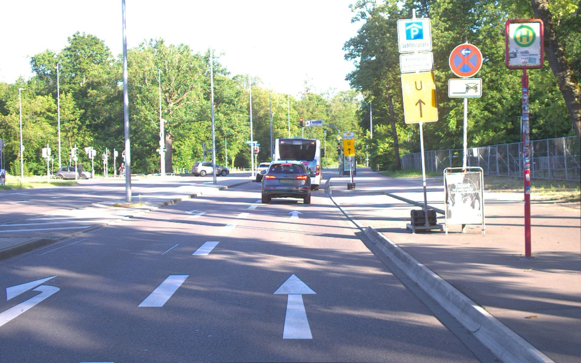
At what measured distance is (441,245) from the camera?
15.9m

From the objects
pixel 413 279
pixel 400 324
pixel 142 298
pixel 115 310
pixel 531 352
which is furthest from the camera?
pixel 413 279

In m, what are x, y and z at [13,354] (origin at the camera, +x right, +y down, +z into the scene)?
(-2.10, 1.34, 7.89)

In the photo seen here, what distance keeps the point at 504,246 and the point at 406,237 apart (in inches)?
116

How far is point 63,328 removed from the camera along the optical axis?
916 centimetres

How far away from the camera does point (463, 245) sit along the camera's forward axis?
15.7 m

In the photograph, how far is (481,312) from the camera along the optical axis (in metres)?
9.23

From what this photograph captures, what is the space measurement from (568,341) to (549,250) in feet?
22.8

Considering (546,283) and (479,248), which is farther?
(479,248)

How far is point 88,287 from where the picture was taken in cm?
1202

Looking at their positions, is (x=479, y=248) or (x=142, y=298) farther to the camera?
(x=479, y=248)

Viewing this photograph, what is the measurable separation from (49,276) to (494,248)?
6257 millimetres

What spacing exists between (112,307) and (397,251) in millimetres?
6903

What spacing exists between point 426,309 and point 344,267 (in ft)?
13.2

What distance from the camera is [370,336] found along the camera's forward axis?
28.7ft

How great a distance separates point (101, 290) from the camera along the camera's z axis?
38.2ft

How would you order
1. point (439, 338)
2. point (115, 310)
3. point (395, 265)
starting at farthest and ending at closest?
1. point (395, 265)
2. point (115, 310)
3. point (439, 338)

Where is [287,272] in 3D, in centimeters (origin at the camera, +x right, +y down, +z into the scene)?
(-1, 124, 1373)

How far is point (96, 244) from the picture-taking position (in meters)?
18.2

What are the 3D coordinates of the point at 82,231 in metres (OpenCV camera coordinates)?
(-4.20, 1.08, 21.19)

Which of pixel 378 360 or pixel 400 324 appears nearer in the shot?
pixel 378 360

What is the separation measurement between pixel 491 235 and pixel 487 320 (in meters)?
8.83

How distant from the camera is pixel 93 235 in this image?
20.4 meters
